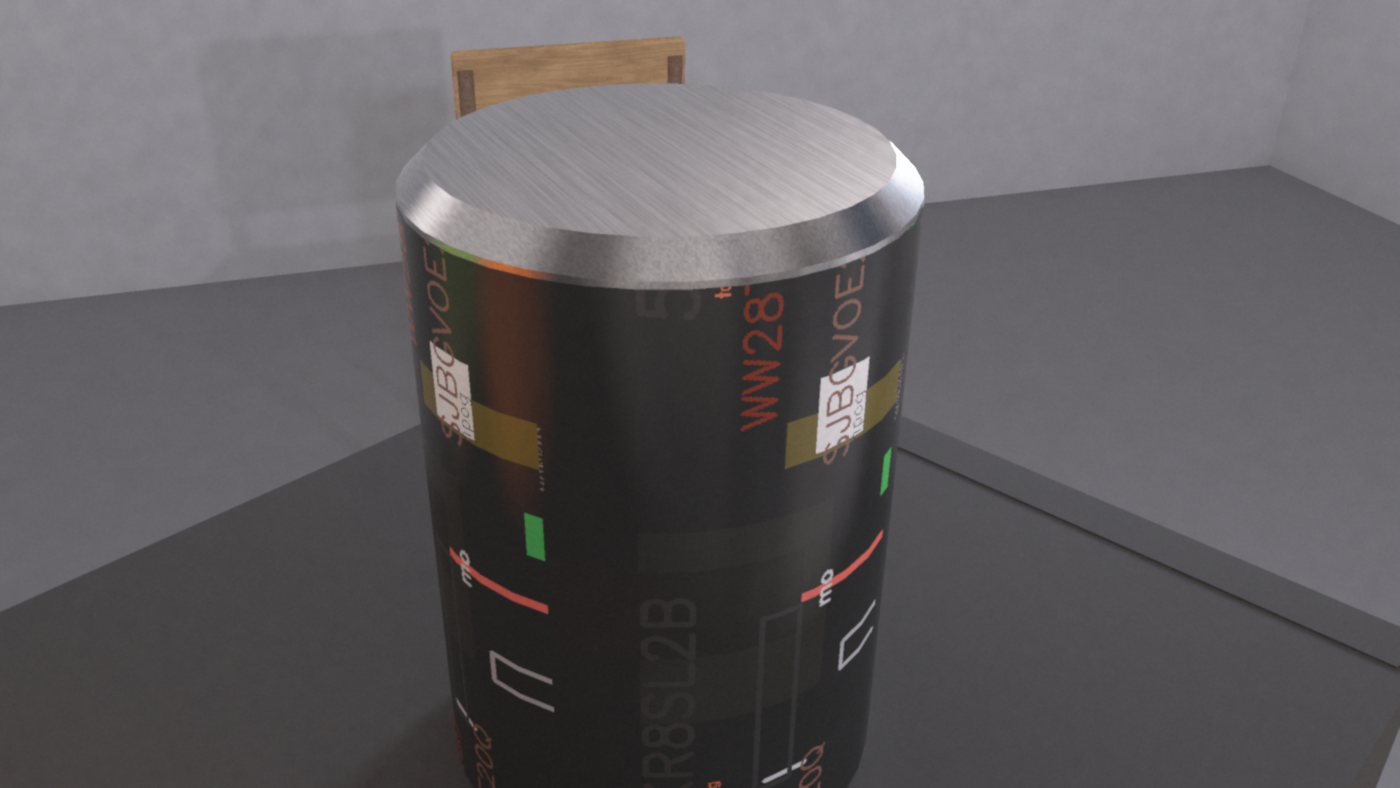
The distance from the camera to the point at <410, 735> is 0.7 ft.
The camera sees the can at <660, 429> at a depth of 0.5 ft.
The depth of the point at <417, 491> is 1.0 ft.
The point at <410, 735> lies at a distance from the can at <660, 429> of about 0.3 ft.
The point at <495, 95> appears at a camera distance of 7.1 ft.
The range from the camera to the point at <281, 397> is 9.1 ft.
Looking through the camera, the point at <1116, 394> is about 9.4 ft away.
